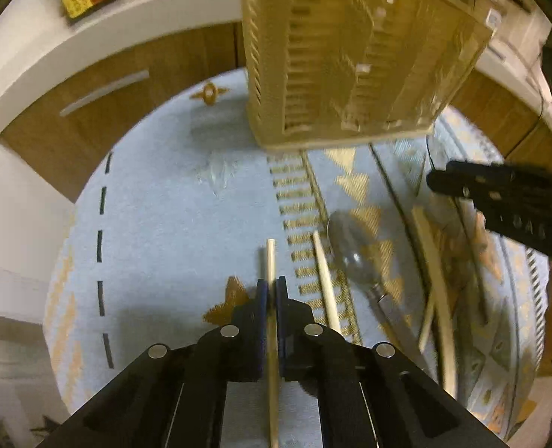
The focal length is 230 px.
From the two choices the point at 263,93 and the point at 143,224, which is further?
the point at 143,224

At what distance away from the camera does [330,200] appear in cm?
16.0

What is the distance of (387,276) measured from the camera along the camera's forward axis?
14.1 centimetres

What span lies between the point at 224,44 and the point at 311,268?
249 millimetres

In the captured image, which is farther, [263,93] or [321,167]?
[321,167]

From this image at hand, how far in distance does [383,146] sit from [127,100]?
0.993ft

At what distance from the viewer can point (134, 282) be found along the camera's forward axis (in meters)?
0.134

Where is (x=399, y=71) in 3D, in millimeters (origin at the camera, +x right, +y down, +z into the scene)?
(81, -100, 110)

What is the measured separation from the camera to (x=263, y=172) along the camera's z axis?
16.7 cm

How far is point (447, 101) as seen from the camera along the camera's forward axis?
14.9cm

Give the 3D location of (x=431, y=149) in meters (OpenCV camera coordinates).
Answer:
(0.157, -0.076, 0.185)

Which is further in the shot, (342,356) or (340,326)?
(340,326)

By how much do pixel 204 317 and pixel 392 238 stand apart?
13.7 centimetres

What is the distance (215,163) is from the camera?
0.556 ft

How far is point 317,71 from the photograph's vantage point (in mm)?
110

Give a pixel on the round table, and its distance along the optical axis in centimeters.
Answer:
(183, 213), 15.4 centimeters

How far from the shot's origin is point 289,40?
88 mm

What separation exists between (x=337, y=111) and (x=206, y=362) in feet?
0.529
